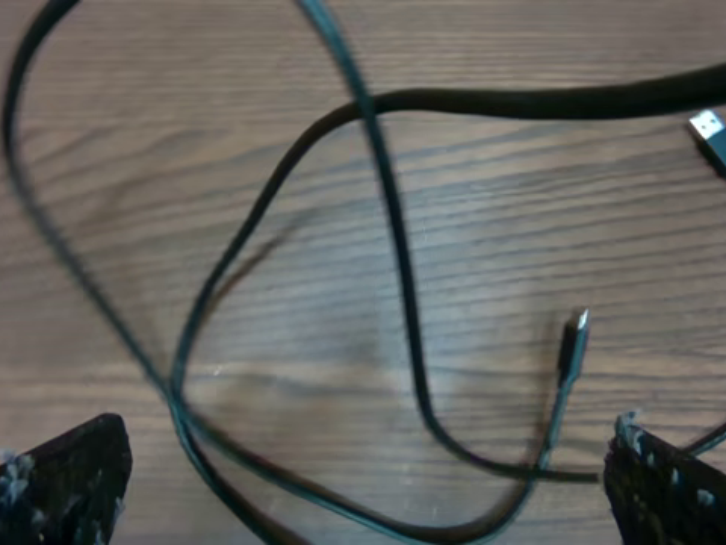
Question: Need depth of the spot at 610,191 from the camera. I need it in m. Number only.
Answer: 0.248

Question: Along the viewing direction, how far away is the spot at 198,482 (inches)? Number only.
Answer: 8.7

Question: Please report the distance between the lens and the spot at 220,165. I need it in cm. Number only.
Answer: 25.2

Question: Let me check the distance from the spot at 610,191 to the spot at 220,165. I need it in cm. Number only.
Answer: 20.0

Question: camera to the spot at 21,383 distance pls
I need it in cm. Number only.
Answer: 23.0

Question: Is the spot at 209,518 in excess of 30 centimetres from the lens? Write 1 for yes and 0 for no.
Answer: 0

